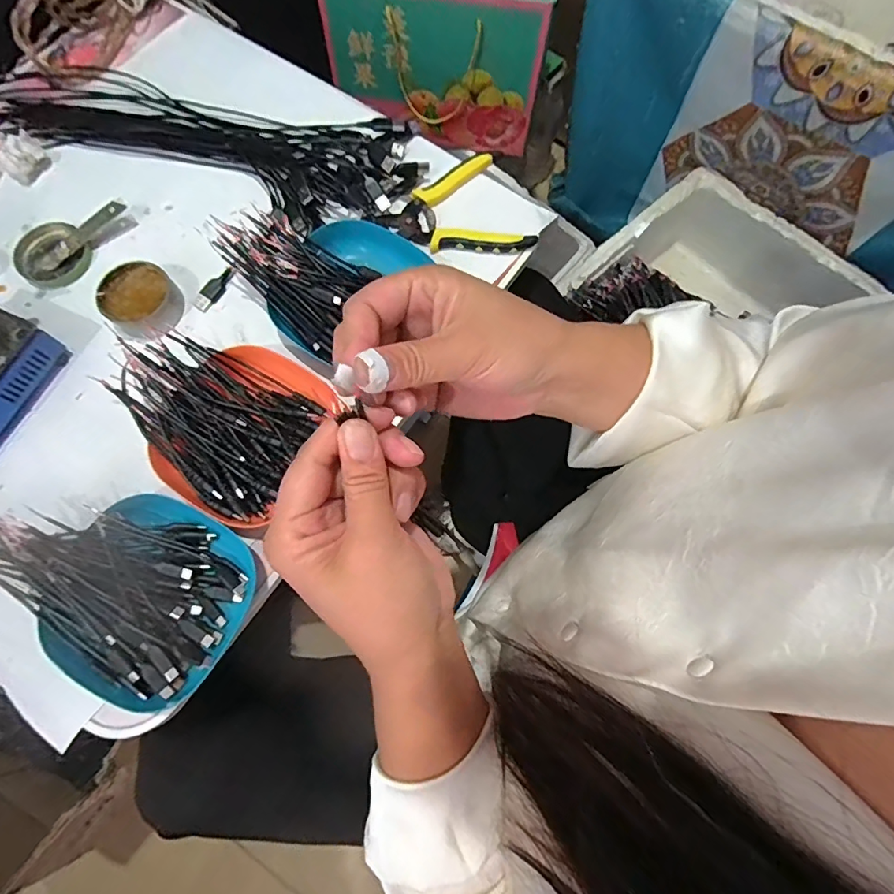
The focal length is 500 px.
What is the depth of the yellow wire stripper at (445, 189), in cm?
49.1
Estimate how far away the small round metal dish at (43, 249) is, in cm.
48.0
